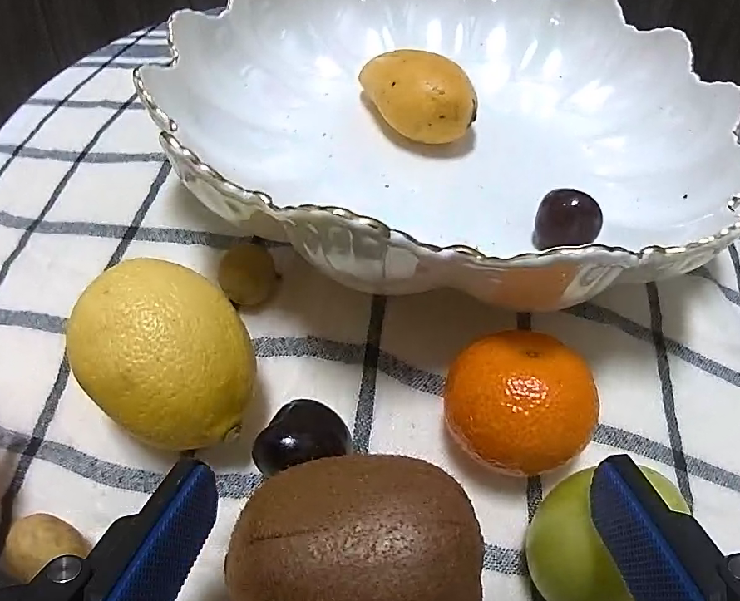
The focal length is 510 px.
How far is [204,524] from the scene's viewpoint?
10.4 centimetres

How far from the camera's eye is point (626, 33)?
0.26m

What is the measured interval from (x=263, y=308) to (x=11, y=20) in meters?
1.04

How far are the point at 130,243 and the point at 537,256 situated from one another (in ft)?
0.58

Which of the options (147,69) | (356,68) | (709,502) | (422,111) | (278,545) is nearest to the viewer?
(278,545)

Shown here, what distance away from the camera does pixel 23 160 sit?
0.838 ft

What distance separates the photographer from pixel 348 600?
92 mm

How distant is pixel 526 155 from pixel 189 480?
22.4 centimetres

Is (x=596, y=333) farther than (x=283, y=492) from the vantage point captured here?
Yes

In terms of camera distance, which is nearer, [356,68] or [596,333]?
[596,333]

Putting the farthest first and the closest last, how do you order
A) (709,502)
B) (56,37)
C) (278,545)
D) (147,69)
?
(56,37)
(147,69)
(709,502)
(278,545)

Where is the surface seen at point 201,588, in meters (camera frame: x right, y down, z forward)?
(-0.051, 0.084, 0.129)

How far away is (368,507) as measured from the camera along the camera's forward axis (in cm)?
10.4

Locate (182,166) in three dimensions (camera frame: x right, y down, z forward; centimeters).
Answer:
(-5.7, -4.1, 14.6)

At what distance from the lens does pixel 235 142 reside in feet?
0.75

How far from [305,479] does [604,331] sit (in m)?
0.14

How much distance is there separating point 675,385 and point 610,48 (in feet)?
0.70

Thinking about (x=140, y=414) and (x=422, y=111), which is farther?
(x=422, y=111)

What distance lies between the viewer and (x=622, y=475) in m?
0.10

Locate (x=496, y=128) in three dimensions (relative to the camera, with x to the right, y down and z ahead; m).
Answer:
(0.068, -0.095, 0.264)

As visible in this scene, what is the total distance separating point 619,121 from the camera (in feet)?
0.84

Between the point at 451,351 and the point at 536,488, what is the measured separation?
0.06 m

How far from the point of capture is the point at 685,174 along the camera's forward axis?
210 millimetres
